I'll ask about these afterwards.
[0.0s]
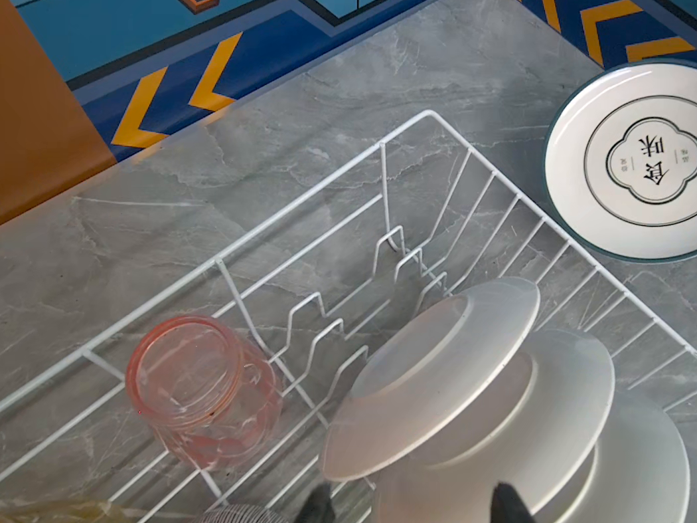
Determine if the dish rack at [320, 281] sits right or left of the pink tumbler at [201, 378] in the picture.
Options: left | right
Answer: right
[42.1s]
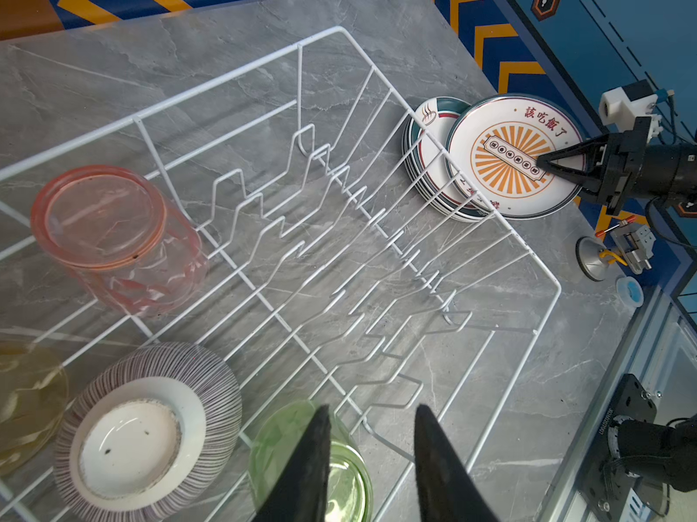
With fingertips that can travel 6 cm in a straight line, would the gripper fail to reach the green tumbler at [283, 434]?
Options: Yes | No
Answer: Yes
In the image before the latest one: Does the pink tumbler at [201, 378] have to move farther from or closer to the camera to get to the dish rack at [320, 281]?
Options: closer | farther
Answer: farther
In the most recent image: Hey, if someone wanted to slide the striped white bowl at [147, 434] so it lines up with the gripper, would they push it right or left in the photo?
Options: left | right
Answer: right
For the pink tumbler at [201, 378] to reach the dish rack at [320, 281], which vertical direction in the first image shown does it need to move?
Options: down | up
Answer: up
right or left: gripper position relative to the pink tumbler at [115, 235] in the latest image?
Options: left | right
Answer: right
